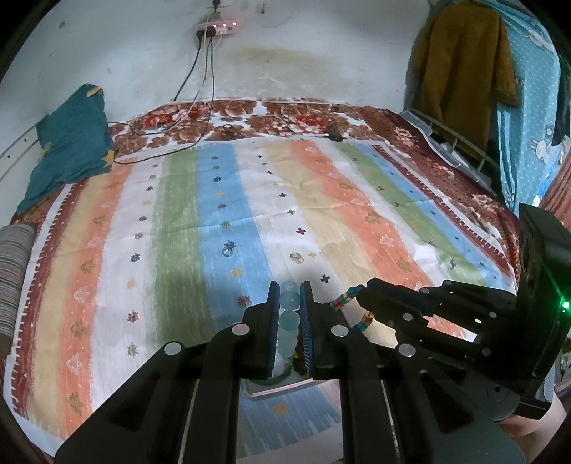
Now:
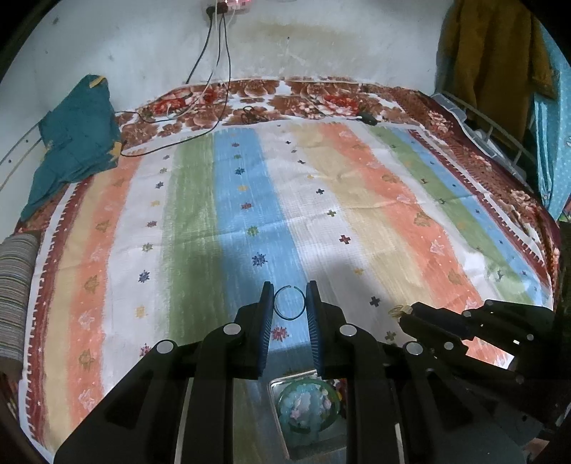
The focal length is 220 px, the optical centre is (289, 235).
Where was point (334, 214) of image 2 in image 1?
[293, 213]
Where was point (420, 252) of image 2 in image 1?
[370, 243]
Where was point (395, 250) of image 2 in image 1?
[345, 241]
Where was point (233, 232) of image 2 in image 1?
[210, 225]
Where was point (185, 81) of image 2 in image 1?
[172, 98]
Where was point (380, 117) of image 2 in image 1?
[347, 134]
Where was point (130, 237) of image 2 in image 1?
[124, 228]
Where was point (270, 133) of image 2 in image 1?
[245, 148]
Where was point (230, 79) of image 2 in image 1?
[213, 98]
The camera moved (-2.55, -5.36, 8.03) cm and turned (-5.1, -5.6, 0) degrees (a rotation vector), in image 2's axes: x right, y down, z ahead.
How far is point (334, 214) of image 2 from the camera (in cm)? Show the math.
Match in image 1: (293, 213)
Lens distortion: small
With the camera's turn undone = (293, 213) rotated by (5.1, 5.6, 0) degrees = (315, 193)
Parallax in y = 193 - 214 = -21 px
Pixels from centre = 193 - 235 = -42 px
Depth = (focal length * move down - pixels from centre * move ahead) / parallax = (220 * (-5.36) - (-42) * 8.03) / (-21) = (-1179.2 - (-337.26)) / (-21) = -841.94 / (-21) = 40.1 cm
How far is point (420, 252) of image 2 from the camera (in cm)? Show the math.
Match in image 1: (370, 243)
Lens distortion: too large to triangulate
Estimated depth ~ 35.5 cm
